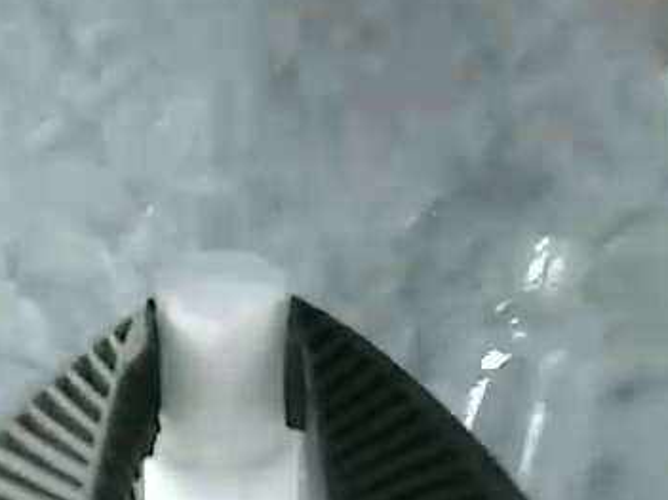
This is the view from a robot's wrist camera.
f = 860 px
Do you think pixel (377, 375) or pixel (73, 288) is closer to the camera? pixel (377, 375)
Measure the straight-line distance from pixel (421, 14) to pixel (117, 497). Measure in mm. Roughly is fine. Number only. 166
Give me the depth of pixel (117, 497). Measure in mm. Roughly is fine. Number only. 97
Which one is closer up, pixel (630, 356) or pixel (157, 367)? pixel (157, 367)
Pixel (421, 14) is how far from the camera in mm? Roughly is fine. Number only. 228
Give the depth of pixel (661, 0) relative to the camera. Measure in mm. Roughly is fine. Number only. 229
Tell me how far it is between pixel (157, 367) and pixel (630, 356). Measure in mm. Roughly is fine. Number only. 162
